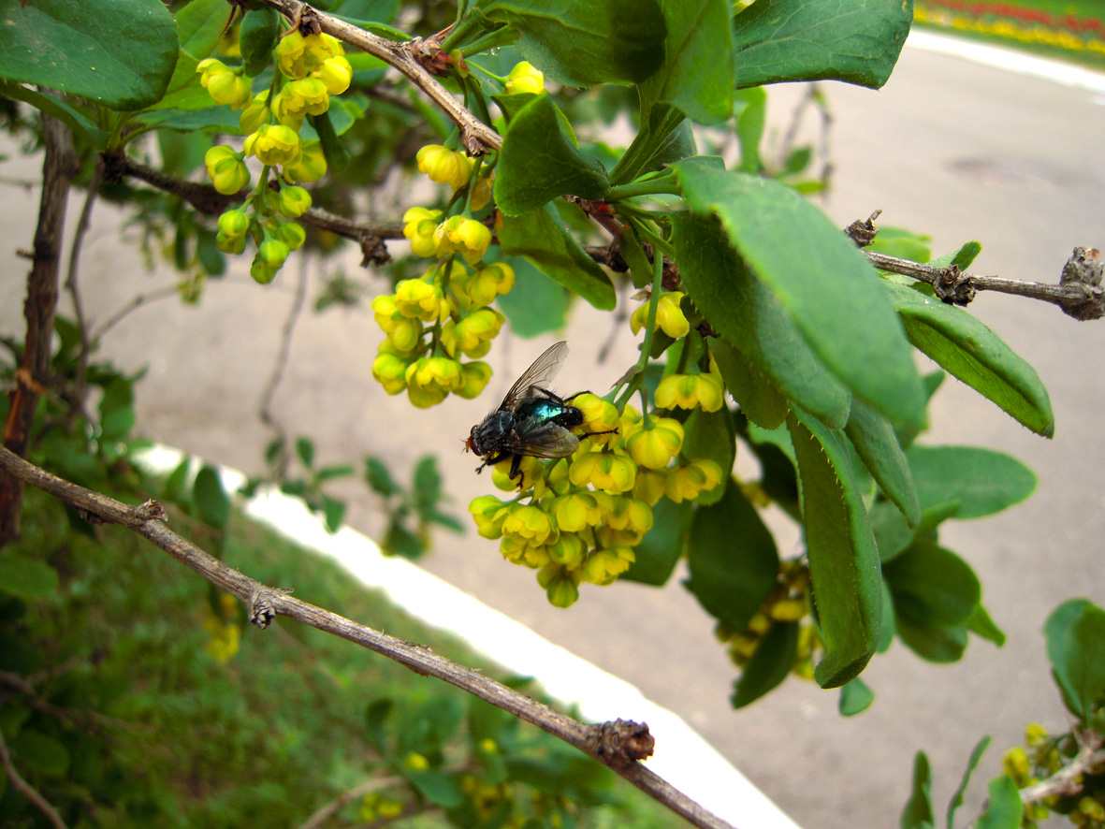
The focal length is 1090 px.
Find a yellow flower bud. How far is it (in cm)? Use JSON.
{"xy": [690, 392], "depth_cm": 8.2}
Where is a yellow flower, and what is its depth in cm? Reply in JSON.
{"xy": [603, 471], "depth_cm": 8.1}
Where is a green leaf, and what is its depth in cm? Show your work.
Location: (837, 552)
Opposite edges: (816, 419), (855, 676)
Apparent size = √((855 − 816)² + (676 − 419)²) = 260 px
True size ≈ 1.8 cm
Distance = focal length × true size / apparent size = 1090 × 1.8 / 260 = 7.5 cm
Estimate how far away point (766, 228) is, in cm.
6.0
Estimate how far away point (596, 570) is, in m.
0.09
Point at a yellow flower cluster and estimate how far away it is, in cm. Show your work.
Location: (592, 500)
Opposite edges: (504, 557), (681, 436)
Apparent size = √((681 − 504)² + (557 − 436)²) = 214 px
True size ≈ 1.7 cm
Distance = focal length × true size / apparent size = 1090 × 1.7 / 214 = 8.7 cm
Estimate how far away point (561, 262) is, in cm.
9.1
